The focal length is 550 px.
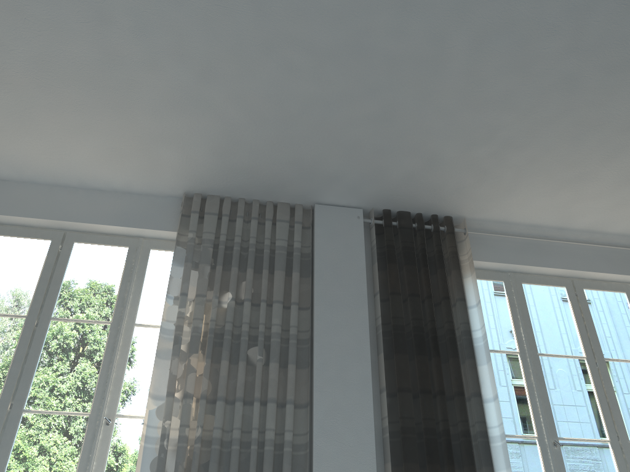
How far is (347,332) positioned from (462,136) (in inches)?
59.1

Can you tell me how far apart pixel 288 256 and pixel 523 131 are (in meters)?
1.81

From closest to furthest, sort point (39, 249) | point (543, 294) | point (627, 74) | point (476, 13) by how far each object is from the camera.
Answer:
point (476, 13) → point (627, 74) → point (39, 249) → point (543, 294)

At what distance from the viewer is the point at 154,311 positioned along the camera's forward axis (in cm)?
373

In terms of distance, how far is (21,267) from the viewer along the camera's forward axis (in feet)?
12.3

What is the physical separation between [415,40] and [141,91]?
1.64m

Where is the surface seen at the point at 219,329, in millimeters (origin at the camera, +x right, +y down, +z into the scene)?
(-630, 572, 3592)

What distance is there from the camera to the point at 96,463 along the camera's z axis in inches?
124

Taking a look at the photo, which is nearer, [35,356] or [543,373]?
[35,356]

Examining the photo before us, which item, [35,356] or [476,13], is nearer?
[476,13]

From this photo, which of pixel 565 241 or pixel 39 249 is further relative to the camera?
pixel 565 241

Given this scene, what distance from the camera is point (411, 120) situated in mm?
3481

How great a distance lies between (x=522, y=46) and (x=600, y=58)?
0.47 metres

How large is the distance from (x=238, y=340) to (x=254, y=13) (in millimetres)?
1983

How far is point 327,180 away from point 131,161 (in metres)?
1.39

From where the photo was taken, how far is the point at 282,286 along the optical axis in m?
3.77

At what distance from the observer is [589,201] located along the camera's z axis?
4158mm

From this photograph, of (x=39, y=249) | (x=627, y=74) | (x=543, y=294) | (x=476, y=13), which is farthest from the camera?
(x=543, y=294)

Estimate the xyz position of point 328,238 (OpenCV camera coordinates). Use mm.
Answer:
(102, -35, 4030)

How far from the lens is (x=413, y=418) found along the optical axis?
3.37 m

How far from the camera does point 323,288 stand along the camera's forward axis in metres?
3.79

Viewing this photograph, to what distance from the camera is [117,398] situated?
133 inches

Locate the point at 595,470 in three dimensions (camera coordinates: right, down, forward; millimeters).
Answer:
(1866, 1513, 3624)
